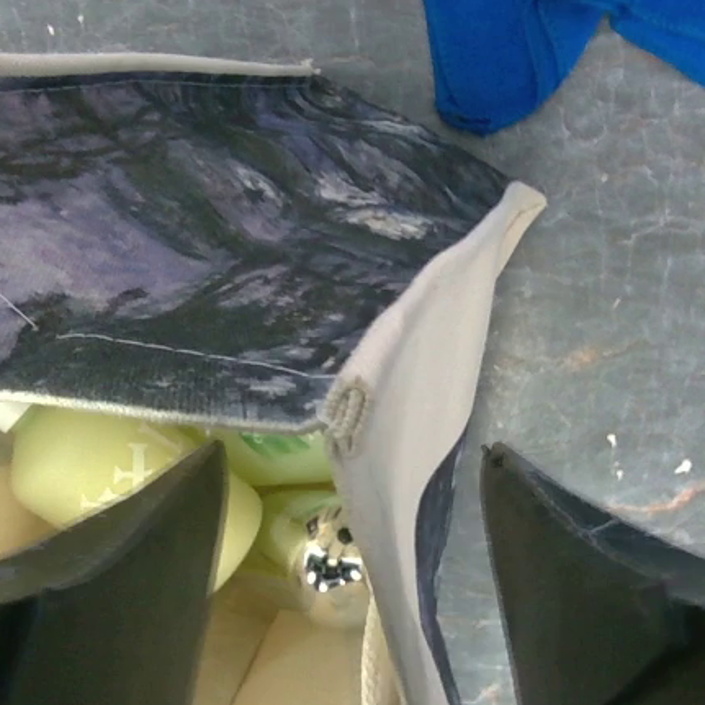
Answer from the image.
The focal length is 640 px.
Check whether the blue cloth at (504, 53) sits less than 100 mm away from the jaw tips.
no

